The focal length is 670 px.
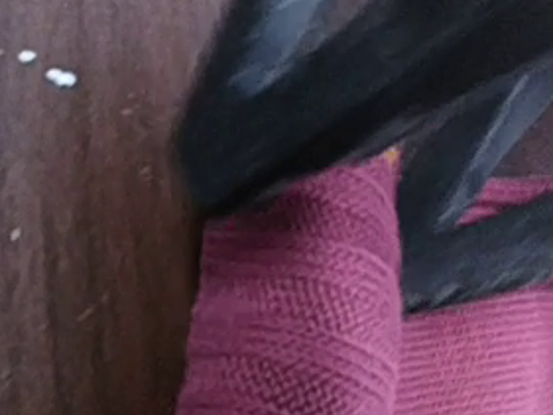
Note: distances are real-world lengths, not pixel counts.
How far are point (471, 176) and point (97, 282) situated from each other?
66 mm

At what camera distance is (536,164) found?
0.176 m

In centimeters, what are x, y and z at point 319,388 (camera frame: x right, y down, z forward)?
(0.5, 2.2, 7.9)

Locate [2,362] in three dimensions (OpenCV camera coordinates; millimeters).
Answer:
(-40, 23, 91)

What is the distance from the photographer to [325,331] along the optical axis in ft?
0.272

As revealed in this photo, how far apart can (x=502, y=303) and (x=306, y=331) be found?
72 mm

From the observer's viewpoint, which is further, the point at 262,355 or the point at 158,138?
the point at 158,138

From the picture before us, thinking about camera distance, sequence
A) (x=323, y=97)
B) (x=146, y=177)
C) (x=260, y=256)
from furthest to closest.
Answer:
(x=146, y=177) > (x=260, y=256) > (x=323, y=97)

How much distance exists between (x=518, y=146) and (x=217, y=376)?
0.123 m

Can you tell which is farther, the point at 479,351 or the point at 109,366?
the point at 479,351

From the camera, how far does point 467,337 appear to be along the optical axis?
13.1cm

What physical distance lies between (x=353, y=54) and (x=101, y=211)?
57 mm

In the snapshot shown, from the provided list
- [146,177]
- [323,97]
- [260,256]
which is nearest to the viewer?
[323,97]

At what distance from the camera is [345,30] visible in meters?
0.066

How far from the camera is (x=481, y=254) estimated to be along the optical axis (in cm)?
10.4

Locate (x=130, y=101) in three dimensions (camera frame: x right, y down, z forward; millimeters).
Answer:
(-26, -19, 116)

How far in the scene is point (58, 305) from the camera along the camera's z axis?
9.8 centimetres

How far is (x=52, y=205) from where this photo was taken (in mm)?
102

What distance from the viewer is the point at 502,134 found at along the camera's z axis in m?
0.117

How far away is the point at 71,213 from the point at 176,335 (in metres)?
0.026

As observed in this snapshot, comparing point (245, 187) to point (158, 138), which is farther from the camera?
point (158, 138)

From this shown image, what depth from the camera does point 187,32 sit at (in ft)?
0.418
